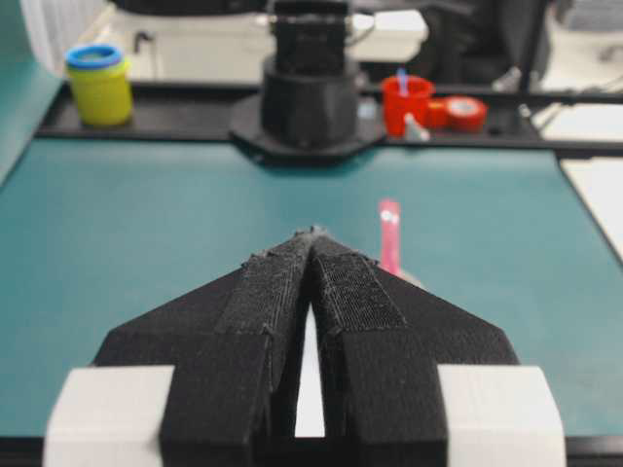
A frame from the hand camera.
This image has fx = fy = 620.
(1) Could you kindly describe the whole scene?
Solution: A black gripper with white parts at its sides reaches over a teal work surface, where a slim pink item and a pale object partly hidden by the gripper are lying. Along the far edge are a black cylindrical robot base, a yellow container with a blue rim, a red cup holding something, and a red roll that looks like tape. The background is blurry, with white and dark objects beyond the table.
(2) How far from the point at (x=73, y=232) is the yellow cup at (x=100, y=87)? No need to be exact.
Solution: 23 centimetres
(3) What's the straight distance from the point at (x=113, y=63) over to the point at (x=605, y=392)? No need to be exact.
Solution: 64 centimetres
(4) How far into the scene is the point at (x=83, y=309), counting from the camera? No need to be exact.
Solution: 51 centimetres
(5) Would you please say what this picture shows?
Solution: The picture shows a robot gripper's dark fingers over a teal tabletop, with a black robot base and some colourful containers at the far side.
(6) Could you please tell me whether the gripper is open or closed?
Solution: The gripper appears to be closed, with its fingertips together.
